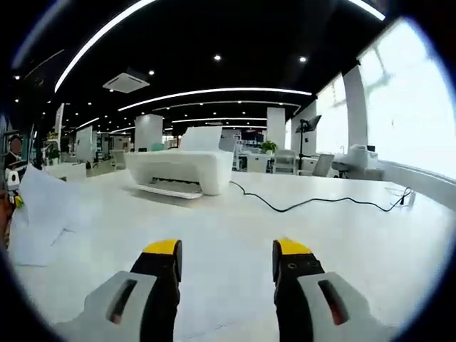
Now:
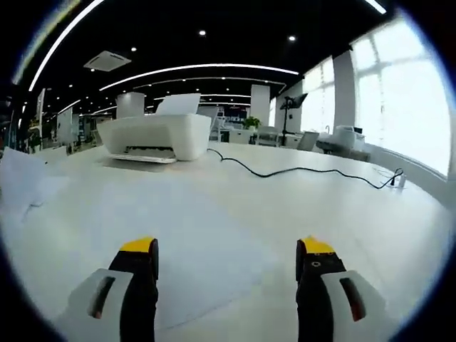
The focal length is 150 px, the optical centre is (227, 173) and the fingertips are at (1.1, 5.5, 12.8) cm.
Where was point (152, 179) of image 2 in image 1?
[183, 215]
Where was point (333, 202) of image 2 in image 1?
[342, 232]
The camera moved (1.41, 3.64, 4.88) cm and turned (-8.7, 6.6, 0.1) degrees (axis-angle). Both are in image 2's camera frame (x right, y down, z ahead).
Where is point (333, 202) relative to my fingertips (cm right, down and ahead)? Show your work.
In image 1: (342, 232)
Lens distortion: too large to triangulate
Depth ≈ 23.7 cm
Right of the camera ≈ 20.9 cm
Down from the camera ≈ 5.7 cm
From the fingertips = (right, down, depth) − fingertips = (20.9, 5.7, 23.7) − (1.1, 5.5, 12.8) = (19.8, 0.2, 10.9) cm
Between the fingers? no
